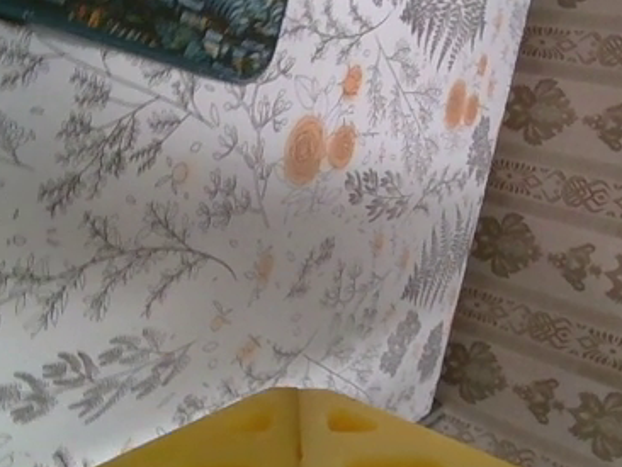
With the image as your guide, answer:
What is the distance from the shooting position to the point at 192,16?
0.519ft

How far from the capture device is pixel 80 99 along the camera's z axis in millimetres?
227

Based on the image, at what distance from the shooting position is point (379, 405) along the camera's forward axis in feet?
1.875

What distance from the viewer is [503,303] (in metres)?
0.702

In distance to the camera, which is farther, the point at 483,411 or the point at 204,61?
the point at 483,411

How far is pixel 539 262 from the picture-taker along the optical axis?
682mm

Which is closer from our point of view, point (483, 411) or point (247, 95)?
point (247, 95)

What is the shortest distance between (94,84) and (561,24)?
0.564 meters

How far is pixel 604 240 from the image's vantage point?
65.1 centimetres

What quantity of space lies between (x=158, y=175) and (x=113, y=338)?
0.231 feet

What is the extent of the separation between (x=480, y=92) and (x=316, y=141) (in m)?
0.258

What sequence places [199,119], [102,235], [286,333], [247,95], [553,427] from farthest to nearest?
1. [553,427]
2. [286,333]
3. [247,95]
4. [199,119]
5. [102,235]

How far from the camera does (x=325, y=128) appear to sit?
37.2cm

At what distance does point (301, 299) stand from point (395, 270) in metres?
0.133

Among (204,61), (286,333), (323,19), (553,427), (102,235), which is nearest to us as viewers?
(204,61)

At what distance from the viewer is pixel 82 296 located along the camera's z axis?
0.255m

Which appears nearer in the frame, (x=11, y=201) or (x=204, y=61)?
(x=204, y=61)

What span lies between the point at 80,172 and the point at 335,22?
0.175m

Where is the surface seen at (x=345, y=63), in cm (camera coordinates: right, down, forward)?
(2.0, -9.7, 37.1)

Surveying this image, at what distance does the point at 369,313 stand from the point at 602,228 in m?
0.291

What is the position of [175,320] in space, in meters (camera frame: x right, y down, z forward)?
(-0.063, 0.040, 0.308)

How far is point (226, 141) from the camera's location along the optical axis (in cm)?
30.2

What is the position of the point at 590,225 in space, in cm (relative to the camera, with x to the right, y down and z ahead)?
(27.3, -0.9, 65.6)
